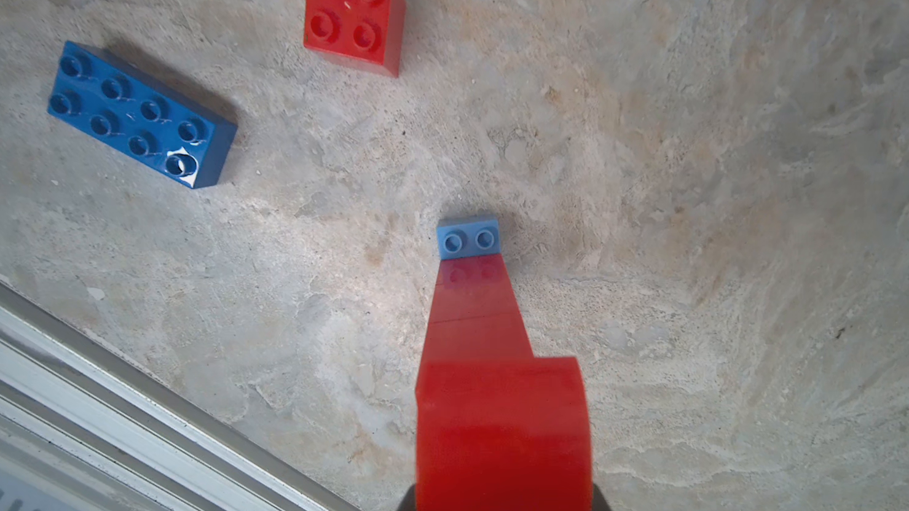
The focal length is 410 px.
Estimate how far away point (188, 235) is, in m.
0.218
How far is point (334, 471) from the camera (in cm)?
26.3
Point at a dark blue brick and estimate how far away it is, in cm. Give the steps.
Position in the image: (107, 97)
Edge pixels: (120, 151), (158, 81)
Span in the image = √((158 − 120)² + (151 − 81)²) = 80 px
Actual span ≈ 3.4 cm
Depth = focal length × actual span / span in the image = 410 × 3.4 / 80 = 17.4 cm
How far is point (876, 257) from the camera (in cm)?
25.3
